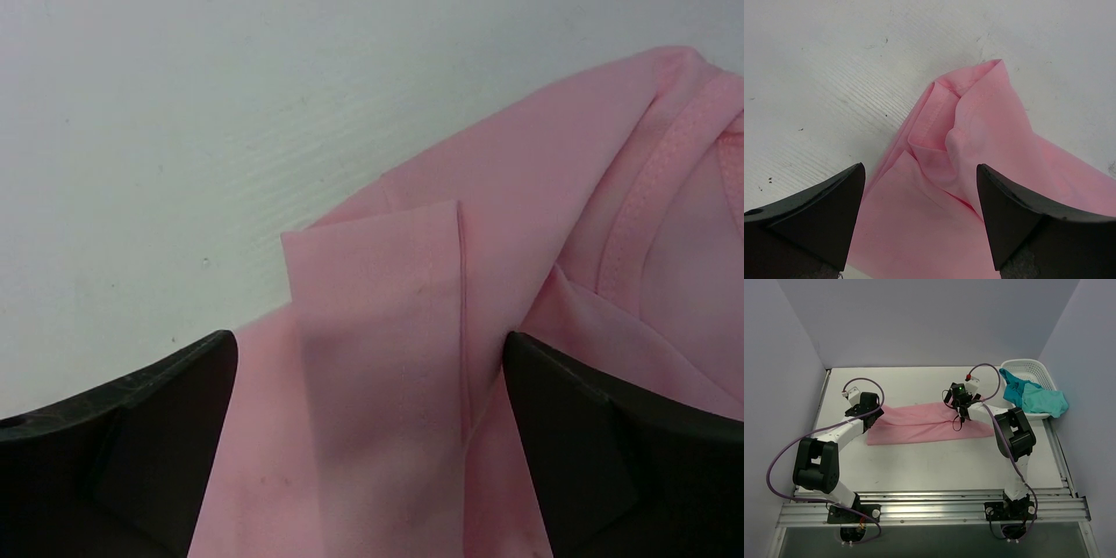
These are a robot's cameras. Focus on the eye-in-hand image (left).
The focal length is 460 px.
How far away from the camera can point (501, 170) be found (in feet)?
0.530

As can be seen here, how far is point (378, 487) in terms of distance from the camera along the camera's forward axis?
6.19 inches

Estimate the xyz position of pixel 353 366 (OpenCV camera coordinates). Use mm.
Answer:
(-5, 31, 159)

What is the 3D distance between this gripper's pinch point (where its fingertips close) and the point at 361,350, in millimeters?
11

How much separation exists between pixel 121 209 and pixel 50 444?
0.608ft

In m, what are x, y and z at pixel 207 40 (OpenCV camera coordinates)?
(-0.078, -0.114, 0.218)

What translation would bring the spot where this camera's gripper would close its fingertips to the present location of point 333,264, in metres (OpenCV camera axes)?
(-0.010, -0.023, 0.016)

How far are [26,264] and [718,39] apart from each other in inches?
12.75

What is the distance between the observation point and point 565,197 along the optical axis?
5.97 inches

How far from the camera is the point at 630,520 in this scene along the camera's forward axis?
0.074 meters

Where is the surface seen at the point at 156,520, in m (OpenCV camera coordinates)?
(-0.045, 0.052, 0.096)

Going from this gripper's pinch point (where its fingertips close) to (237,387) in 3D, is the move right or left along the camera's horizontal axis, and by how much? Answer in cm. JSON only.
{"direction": "left", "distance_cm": 5.3}

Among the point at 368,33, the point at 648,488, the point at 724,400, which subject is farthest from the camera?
the point at 368,33

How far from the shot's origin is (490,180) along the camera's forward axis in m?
0.161

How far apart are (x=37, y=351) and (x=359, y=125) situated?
0.653ft

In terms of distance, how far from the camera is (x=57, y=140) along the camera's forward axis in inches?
9.38

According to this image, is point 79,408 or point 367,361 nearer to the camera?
point 79,408

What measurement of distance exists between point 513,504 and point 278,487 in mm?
91

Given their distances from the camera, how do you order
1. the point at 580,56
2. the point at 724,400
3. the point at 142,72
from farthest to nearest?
the point at 142,72 > the point at 580,56 > the point at 724,400

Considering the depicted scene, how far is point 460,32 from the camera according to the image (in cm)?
18.6

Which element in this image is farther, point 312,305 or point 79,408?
point 312,305

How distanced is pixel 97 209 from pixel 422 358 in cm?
18.3

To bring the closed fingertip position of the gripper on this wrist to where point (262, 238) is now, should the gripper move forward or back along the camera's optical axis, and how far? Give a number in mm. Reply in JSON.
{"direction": "forward", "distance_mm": 53}

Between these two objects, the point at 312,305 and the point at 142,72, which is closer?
the point at 312,305

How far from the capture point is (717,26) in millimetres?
161

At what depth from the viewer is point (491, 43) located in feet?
0.597
